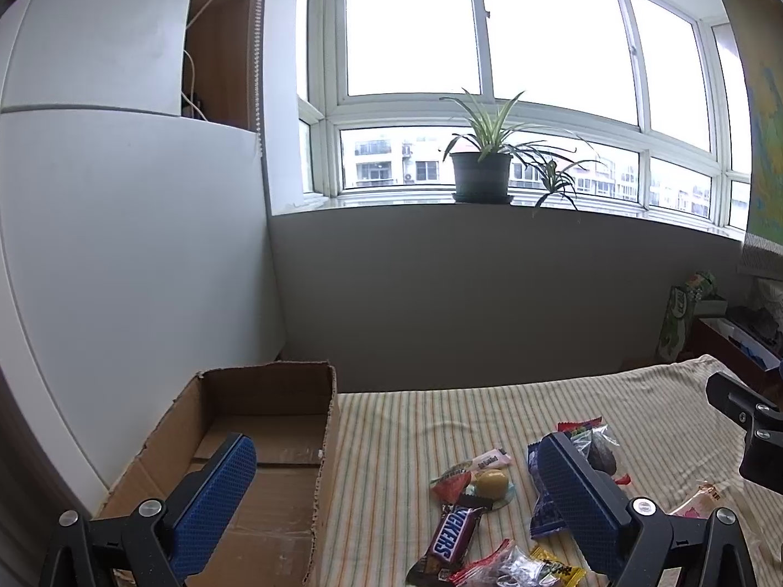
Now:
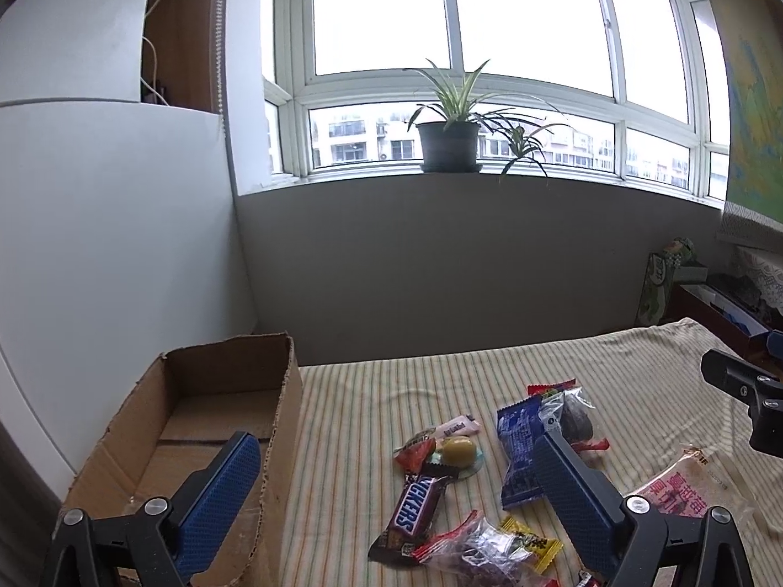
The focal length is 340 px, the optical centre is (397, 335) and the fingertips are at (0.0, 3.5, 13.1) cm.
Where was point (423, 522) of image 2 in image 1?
[460, 550]
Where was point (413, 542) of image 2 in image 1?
[450, 568]
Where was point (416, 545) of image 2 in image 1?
[452, 570]
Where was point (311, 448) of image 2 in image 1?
[350, 476]
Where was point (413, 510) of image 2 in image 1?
[450, 538]
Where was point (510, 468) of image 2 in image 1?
[540, 501]
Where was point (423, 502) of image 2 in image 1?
[460, 531]
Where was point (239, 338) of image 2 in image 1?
[280, 363]
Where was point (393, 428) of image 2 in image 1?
[429, 460]
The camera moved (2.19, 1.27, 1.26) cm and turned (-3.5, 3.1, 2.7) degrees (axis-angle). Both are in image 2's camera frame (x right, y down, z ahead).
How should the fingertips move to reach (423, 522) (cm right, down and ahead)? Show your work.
In image 1: (460, 550)
Lens distortion: too large to triangulate
Depth ≈ 19.1 cm
Right of the camera ≈ 1.7 cm
Down from the camera ≈ 11.9 cm
From the fingertips = (right, down, depth) − fingertips = (1.7, 11.9, 19.1) − (0.0, 3.5, 13.1) = (1.7, 8.4, 6.0) cm
Between the fingers? no
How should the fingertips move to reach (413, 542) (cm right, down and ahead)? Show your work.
In image 1: (450, 568)
Lens distortion: too large to triangulate
Depth ≈ 18.3 cm
Right of the camera ≈ 1.0 cm
Down from the camera ≈ 12.9 cm
From the fingertips = (right, down, depth) − fingertips = (1.0, 12.9, 18.3) − (0.0, 3.5, 13.1) = (1.0, 9.4, 5.2) cm
Between the fingers? no
